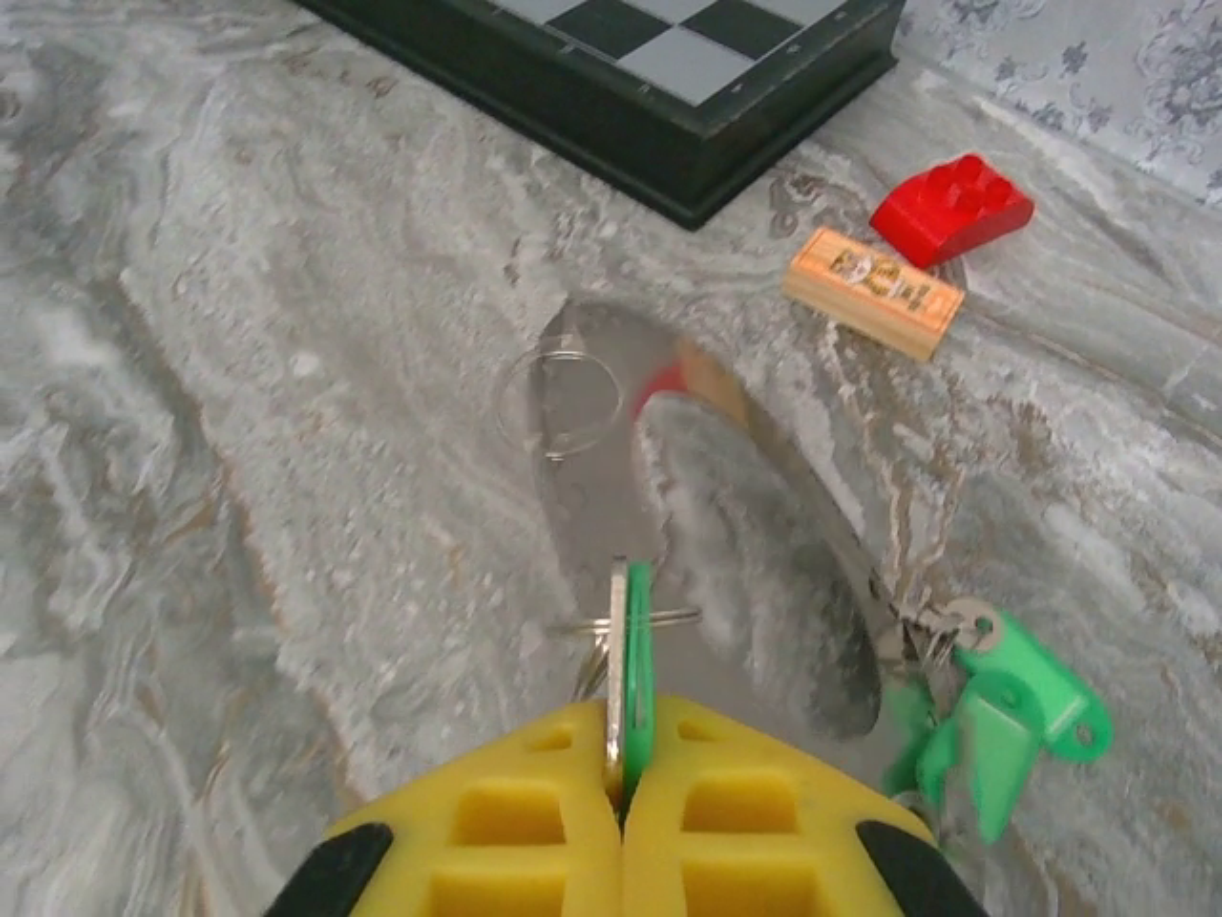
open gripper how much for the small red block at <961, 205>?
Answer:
3.6 cm.
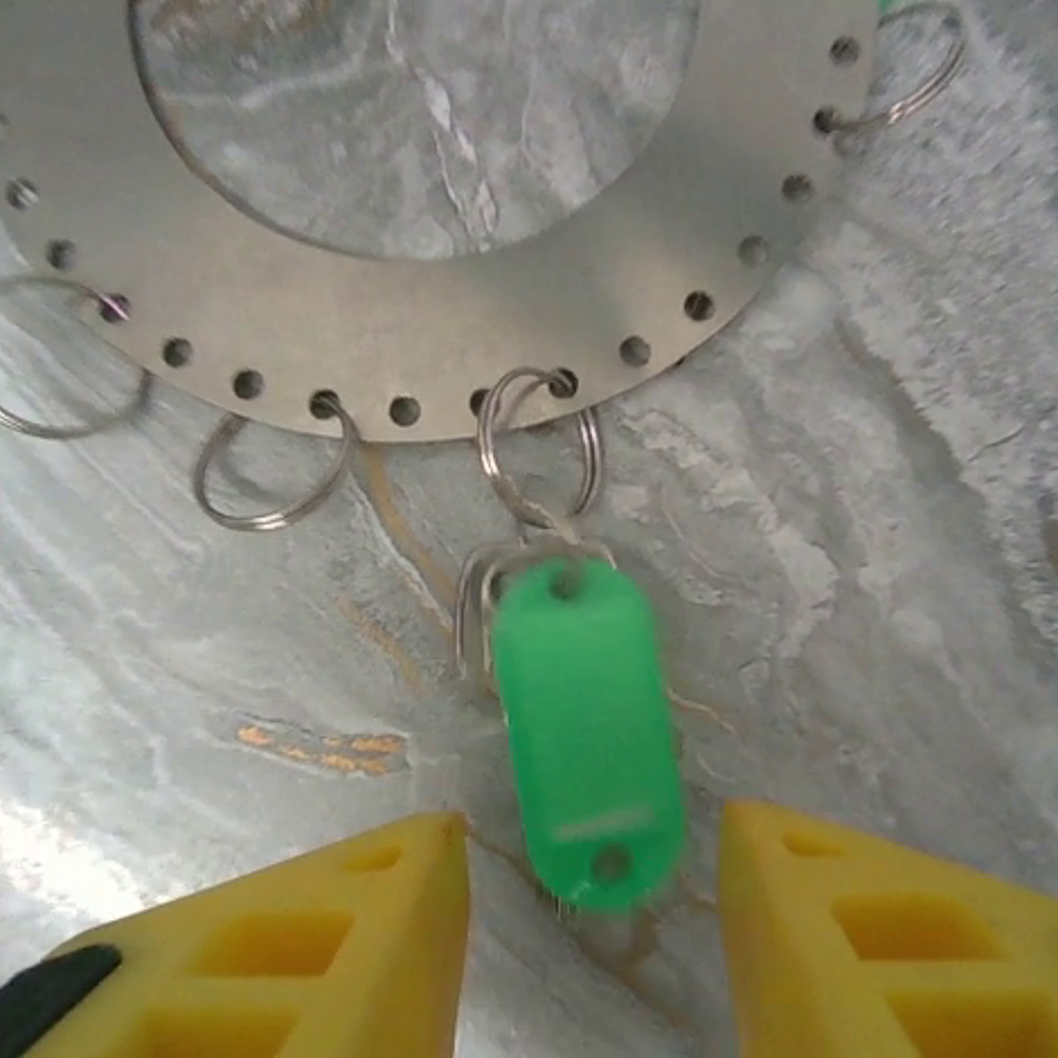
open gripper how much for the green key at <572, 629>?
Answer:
2.1 cm.
